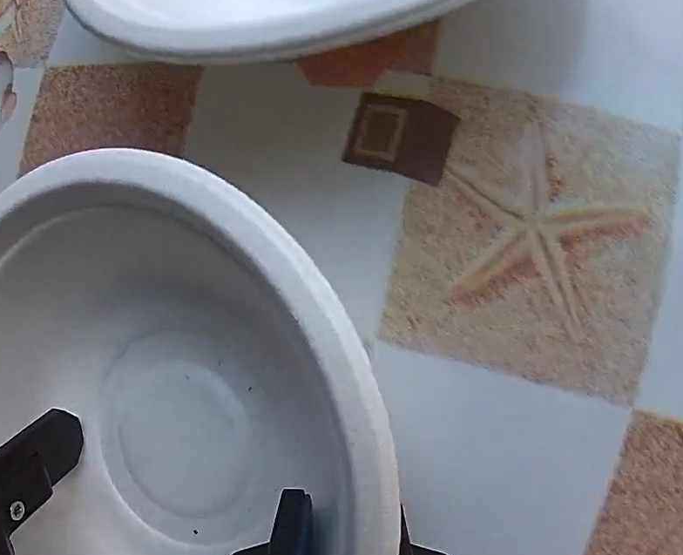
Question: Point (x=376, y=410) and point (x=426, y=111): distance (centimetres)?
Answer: ~7.4 cm.

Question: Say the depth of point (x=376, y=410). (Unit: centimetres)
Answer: ~8.1 cm.

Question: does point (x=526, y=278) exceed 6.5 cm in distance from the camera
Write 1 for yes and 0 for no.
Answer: 1

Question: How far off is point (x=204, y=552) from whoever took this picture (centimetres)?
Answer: ~12.6 cm.

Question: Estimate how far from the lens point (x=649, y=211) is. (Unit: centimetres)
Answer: ~10.7 cm.

